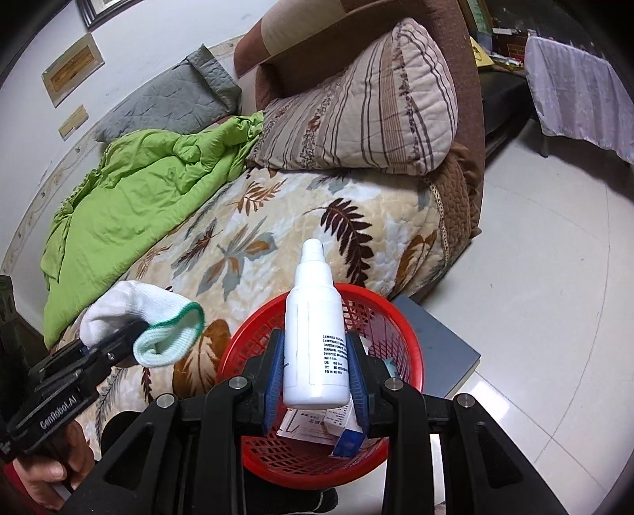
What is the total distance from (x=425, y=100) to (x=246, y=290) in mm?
383

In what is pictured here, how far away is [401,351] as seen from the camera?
207mm

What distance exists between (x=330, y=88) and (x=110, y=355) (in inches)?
25.69

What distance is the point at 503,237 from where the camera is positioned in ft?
2.23

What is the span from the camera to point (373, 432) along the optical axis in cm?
6.5

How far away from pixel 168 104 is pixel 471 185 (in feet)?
3.56

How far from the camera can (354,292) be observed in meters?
0.24

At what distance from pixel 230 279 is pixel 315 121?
384 millimetres

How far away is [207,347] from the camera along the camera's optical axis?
0.29 metres

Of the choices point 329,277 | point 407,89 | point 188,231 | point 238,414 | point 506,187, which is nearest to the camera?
point 238,414

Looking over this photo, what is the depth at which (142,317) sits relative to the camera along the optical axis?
13.6cm

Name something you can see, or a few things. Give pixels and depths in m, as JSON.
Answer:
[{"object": "white spray bottle", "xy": [312, 337], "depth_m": 0.105}, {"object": "grey flat slab", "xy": [443, 349], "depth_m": 0.333}, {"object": "glove", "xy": [153, 305], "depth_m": 0.138}]

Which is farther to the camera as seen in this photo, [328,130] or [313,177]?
[313,177]

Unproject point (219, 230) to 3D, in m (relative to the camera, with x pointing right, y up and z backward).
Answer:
(-0.203, 0.095, -0.498)

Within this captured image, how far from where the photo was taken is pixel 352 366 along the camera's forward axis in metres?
0.10

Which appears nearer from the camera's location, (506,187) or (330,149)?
(330,149)

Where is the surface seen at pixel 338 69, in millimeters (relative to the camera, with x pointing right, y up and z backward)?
(71, 570, -499)

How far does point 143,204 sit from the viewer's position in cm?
68.1
